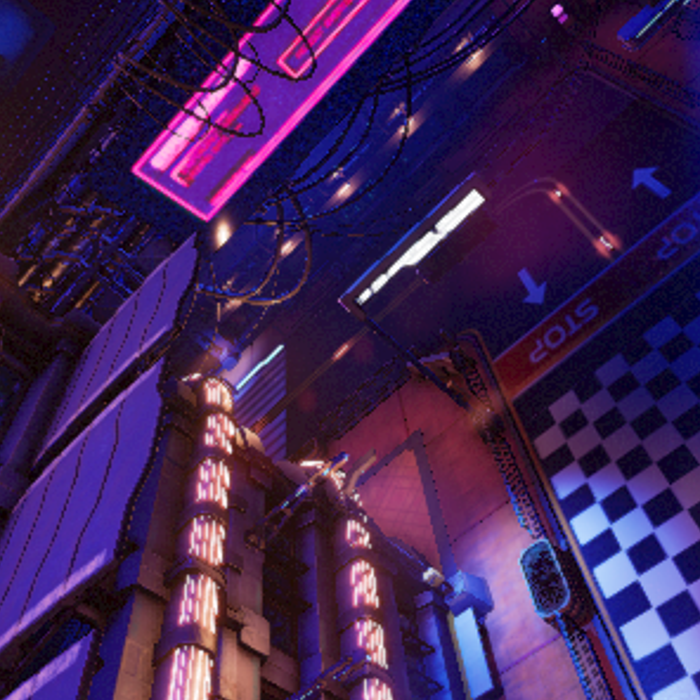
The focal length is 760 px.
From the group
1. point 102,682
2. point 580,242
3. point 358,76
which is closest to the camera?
point 102,682

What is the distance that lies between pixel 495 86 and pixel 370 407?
21.6m

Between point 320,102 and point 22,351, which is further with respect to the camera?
point 320,102

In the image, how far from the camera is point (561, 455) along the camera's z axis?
74.7 ft

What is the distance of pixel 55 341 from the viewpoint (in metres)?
16.9

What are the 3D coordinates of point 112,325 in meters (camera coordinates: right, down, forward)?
(-4.95, -0.49, 15.64)

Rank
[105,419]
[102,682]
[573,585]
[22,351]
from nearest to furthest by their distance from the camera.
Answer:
[105,419] < [102,682] < [22,351] < [573,585]

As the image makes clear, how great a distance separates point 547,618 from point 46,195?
16615 millimetres

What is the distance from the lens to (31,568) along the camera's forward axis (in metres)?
9.18

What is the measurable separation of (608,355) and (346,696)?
13.7m

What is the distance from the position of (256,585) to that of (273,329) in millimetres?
33030

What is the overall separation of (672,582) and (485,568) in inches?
223

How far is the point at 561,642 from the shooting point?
1846 centimetres

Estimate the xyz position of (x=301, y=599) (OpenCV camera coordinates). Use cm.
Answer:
(-113, 580, 1726)

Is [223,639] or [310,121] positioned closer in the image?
[223,639]

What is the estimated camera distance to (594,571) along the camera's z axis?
19.3m

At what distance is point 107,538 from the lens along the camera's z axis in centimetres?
805

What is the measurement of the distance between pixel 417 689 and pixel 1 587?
12.6 metres

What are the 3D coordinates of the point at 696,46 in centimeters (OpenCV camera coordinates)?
(1395, -1219, 3144)

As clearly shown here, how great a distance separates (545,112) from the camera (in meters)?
38.7

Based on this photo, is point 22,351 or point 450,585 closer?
point 22,351

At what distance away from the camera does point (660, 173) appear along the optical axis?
28073 mm

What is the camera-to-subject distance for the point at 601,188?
30.4 metres
